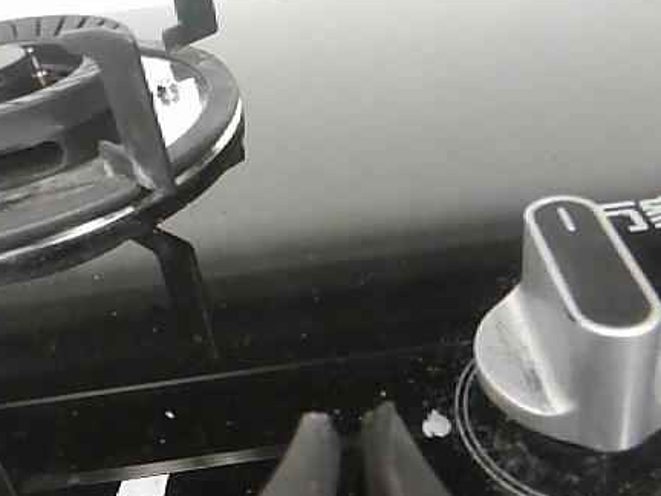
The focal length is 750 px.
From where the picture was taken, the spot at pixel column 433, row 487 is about 7.9cm away.
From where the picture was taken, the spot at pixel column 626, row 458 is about 14.8cm away.
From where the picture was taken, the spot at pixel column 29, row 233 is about 24.2cm away.
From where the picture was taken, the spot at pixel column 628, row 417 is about 13.3cm away.
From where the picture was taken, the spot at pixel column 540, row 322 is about 14.5cm away.
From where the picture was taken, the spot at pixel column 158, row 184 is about 24.7cm away.
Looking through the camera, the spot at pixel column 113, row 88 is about 22.7cm away.
